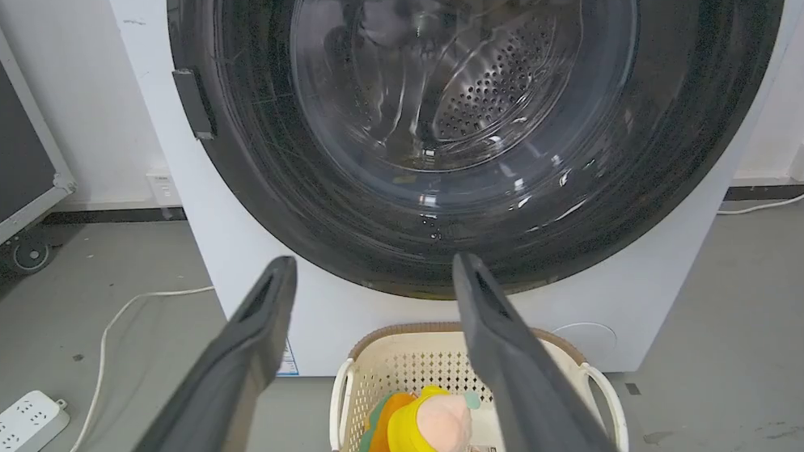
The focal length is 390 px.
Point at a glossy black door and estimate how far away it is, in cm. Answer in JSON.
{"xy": [251, 165], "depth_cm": 38.2}
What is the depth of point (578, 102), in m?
0.396
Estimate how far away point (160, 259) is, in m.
0.995
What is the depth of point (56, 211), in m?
1.156
